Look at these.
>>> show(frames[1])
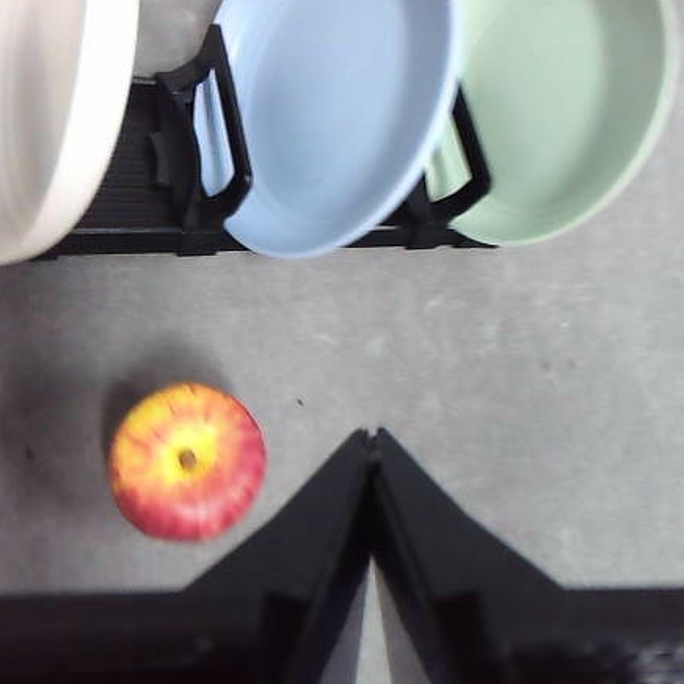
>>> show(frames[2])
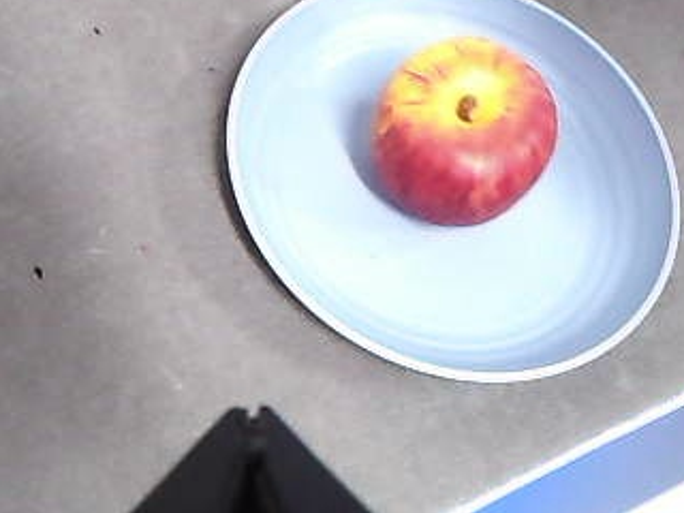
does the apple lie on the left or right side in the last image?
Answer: right
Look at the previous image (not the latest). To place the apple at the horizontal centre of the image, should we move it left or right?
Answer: right
